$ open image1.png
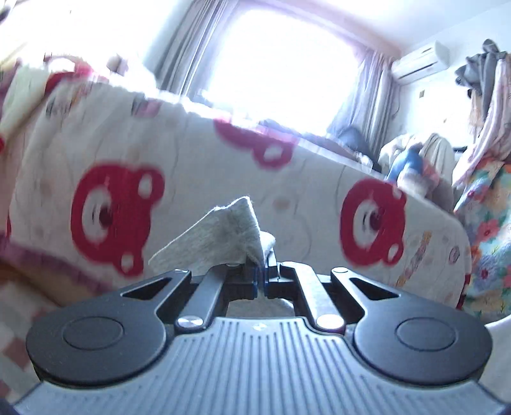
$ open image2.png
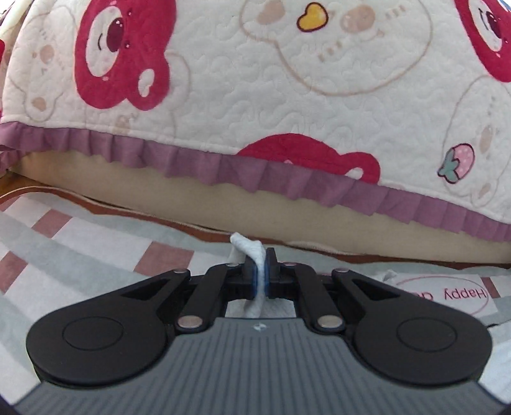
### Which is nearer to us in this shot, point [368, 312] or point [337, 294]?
Point [368, 312]

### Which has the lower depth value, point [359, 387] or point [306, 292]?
Point [359, 387]

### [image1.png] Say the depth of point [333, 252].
39.7 centimetres

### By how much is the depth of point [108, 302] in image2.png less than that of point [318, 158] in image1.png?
30.8 centimetres

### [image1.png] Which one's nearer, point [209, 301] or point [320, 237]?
Point [209, 301]

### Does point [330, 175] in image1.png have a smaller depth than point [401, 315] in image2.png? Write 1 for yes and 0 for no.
0

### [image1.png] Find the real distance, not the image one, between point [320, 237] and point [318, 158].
13.3 centimetres

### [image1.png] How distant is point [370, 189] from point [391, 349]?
41.5 centimetres

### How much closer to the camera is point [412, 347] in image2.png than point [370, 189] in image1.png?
37.2 centimetres

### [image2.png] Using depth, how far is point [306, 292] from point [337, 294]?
1.6 centimetres

